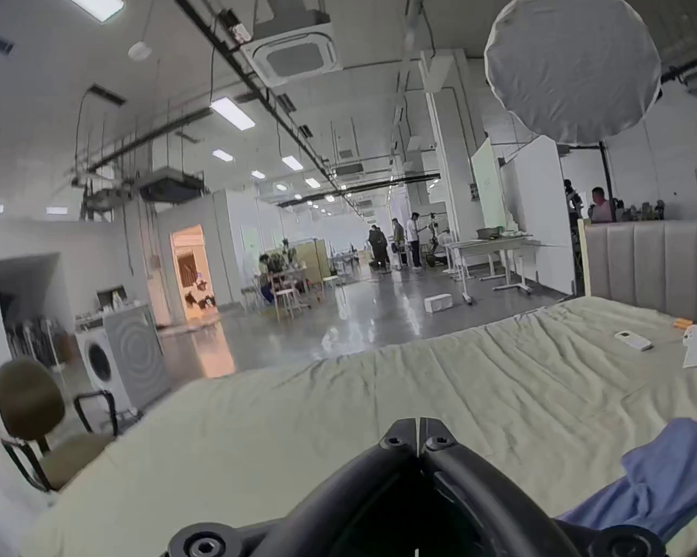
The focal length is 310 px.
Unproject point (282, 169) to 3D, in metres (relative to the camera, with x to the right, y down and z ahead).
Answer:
(-1.901, -2.995, 8.192)

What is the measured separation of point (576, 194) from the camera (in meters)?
4.224

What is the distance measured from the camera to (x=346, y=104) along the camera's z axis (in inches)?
297.95

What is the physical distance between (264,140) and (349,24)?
3.776 metres

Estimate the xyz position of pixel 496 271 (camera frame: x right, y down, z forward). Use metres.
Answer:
(2.632, -0.133, 5.049)

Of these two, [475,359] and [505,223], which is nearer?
[475,359]

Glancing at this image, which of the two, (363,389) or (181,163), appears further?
(181,163)

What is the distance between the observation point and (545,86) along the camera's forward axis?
1042 mm

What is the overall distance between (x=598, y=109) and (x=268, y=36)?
3.167 metres

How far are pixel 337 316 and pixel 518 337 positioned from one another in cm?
379.8

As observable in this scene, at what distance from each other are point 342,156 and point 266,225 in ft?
9.497

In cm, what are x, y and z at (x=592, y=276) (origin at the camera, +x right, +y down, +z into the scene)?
(113.0, -1.9, 112.7)

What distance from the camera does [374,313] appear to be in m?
4.290

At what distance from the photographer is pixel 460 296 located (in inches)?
157.55

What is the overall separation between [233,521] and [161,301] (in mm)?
7997

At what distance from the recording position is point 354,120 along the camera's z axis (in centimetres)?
826.6

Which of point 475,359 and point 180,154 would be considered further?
point 180,154

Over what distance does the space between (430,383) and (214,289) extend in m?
7.390

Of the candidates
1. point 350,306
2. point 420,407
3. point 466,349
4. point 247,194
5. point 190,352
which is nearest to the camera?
point 420,407

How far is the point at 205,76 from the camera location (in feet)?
16.539

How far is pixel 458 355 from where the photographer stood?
3.206ft

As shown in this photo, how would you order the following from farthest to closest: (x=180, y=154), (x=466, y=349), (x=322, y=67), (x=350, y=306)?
1. (x=180, y=154)
2. (x=350, y=306)
3. (x=322, y=67)
4. (x=466, y=349)

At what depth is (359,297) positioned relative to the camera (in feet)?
18.603
